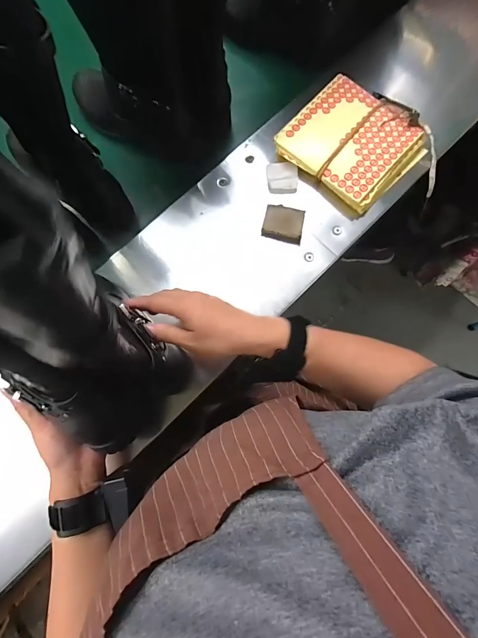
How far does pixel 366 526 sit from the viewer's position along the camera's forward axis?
16.6 cm

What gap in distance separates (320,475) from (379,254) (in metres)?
1.172

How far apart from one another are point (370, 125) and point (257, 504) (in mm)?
537

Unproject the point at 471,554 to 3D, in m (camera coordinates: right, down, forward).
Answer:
(0.109, 0.110, 0.150)

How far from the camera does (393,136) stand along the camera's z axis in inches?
19.13

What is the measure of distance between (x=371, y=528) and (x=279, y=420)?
103 mm

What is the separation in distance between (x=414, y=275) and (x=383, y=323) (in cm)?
20.3

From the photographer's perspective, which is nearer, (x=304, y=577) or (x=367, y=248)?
(x=304, y=577)

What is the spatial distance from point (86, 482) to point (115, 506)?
4.3 centimetres

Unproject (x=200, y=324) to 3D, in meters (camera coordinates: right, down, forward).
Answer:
(-0.040, 0.005, 0.323)

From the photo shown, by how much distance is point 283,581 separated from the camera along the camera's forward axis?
16.6 centimetres

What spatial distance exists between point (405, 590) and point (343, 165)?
48.9cm

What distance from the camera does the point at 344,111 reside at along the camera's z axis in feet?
1.632

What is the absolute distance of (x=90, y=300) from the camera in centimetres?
14.3

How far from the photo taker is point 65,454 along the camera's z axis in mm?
330

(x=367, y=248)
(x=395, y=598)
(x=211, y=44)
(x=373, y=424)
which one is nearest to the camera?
(x=395, y=598)

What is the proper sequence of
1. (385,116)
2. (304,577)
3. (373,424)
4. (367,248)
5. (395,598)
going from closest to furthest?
(395,598) < (304,577) < (373,424) < (385,116) < (367,248)

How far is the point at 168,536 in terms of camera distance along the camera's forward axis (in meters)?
0.218

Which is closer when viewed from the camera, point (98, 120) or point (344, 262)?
point (98, 120)

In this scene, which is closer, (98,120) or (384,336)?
(98,120)

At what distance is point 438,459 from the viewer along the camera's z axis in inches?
7.61

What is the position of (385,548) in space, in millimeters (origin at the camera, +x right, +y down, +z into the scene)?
(72, 112, 156)

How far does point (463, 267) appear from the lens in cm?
98.7
